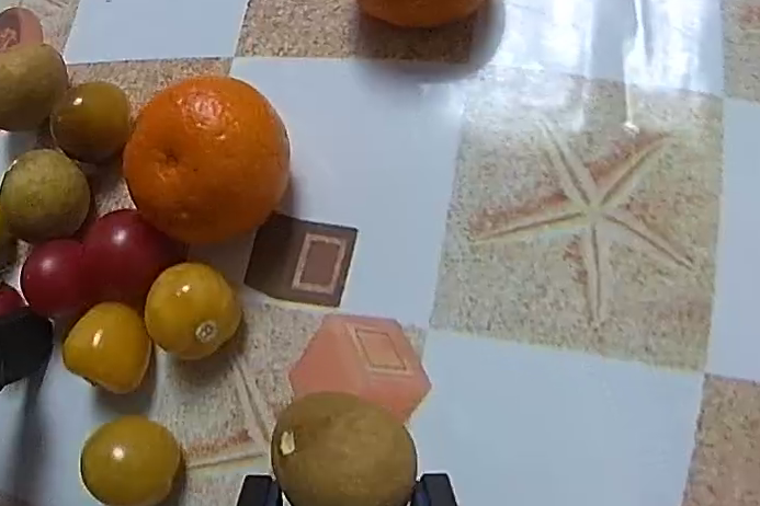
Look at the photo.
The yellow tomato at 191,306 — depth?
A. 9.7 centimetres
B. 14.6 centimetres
B
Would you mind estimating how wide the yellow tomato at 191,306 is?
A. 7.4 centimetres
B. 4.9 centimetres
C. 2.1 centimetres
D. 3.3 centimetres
C
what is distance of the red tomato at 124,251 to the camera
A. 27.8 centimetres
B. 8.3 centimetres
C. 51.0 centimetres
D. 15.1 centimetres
D
